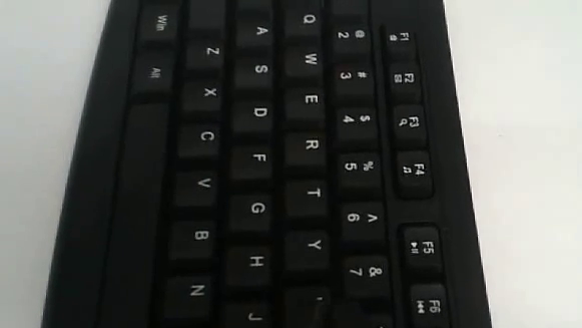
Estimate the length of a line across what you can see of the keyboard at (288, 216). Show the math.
Actual size ≈ 14.2 cm
Edge pixels: (56, 246), (470, 194)
Apparent size = √((470 − 56)² + (246 − 194)²) = 417 px
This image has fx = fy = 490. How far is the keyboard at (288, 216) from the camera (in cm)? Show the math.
Distance from the camera = focal length × actual size ÷ apparent size = 490 × 14.2 ÷ 417 = 16.7 cm
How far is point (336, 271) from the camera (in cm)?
15.8
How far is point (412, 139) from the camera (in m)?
0.174
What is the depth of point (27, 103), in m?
0.203
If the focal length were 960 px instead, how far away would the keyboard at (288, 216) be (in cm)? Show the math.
Distance from the camera = focal length × actual size ÷ apparent size = 960 × 14.2 ÷ 417 = 32.7 cm
